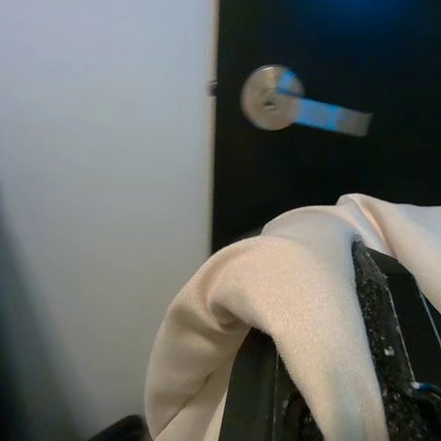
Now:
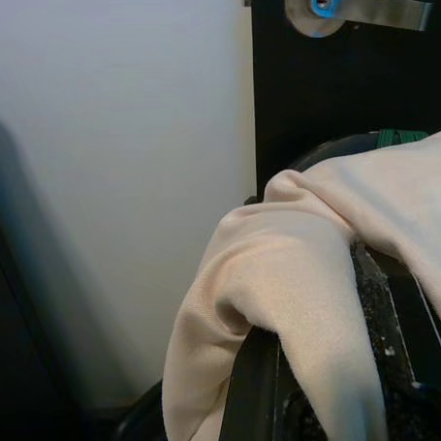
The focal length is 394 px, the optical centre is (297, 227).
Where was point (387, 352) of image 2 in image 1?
on the gripper
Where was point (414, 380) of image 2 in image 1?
on the gripper
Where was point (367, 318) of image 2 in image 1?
on the gripper
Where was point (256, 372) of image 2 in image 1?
on the gripper
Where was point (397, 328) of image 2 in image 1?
on the gripper
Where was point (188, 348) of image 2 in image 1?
on the gripper
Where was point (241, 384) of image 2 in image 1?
on the gripper
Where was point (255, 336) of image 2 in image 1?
on the gripper
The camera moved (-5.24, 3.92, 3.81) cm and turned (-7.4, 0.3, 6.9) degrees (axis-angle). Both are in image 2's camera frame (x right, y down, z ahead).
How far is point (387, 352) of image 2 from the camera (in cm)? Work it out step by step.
Match in image 1: it moves with the camera, so can't triangulate
Depth ≈ 6.1 cm
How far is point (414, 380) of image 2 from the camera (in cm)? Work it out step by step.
Match in image 1: it moves with the camera, so can't triangulate
Depth ≈ 5.7 cm
